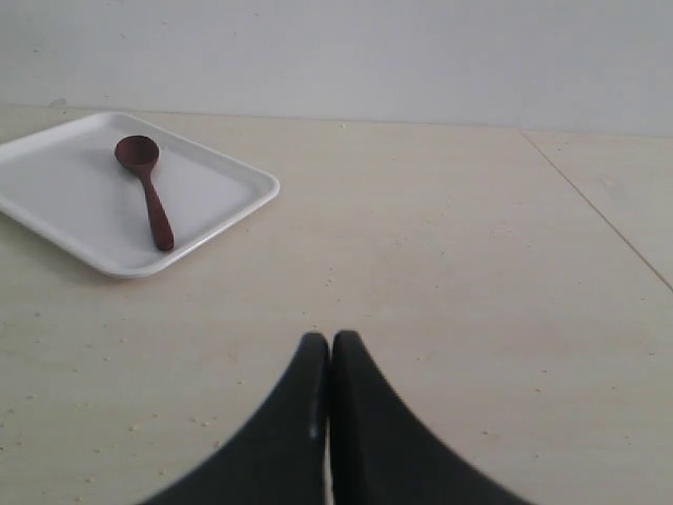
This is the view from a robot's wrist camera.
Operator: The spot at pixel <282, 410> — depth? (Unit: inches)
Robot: 3.2 in.
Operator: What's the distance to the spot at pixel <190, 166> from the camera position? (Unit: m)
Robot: 0.542 m.
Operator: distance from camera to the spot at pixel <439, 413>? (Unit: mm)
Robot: 323 mm.
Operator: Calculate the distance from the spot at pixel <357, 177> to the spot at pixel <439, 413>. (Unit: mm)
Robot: 302 mm.
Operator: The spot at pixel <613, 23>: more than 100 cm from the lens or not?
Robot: Nope.
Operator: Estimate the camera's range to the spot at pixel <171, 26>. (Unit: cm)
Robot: 59.4 cm.
